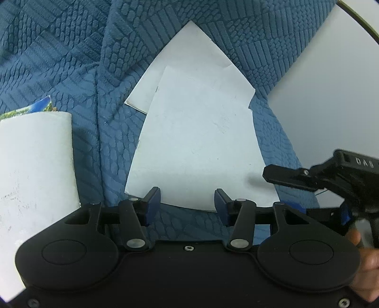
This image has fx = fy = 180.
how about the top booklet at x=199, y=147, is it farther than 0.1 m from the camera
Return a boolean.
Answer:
True
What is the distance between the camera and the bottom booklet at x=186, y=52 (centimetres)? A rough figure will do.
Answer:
25 cm.
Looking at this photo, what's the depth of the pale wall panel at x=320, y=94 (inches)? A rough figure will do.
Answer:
13 in.
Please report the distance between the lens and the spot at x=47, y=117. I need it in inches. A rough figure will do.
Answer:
5 in.
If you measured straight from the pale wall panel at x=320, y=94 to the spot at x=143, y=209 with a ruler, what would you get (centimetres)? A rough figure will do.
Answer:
45 cm.
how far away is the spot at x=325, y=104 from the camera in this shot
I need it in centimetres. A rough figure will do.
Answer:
32 cm.
